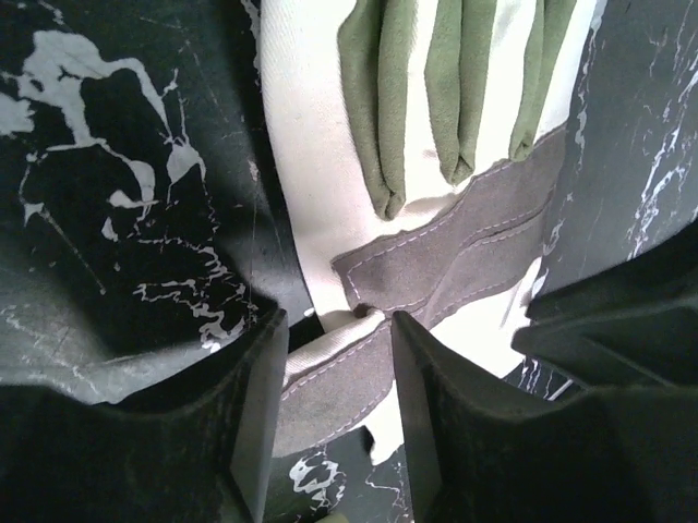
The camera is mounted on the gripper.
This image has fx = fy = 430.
depth from camera for the point at (50, 172)
[cm]
approximately 9.1 centimeters
How far back is the point at (633, 67) relative to the point at (164, 435), as seen by the camera? [cm]
approximately 15.4 centimeters
Let me know the depth of the point at (24, 65). [cm]
approximately 8.0 centimeters
How far does the point at (43, 219) lie from the point of view of this shot? [cm]
approximately 9.4 centimeters
The point at (24, 65) from the point at (250, 368), distance? [cm]
approximately 7.4 centimeters
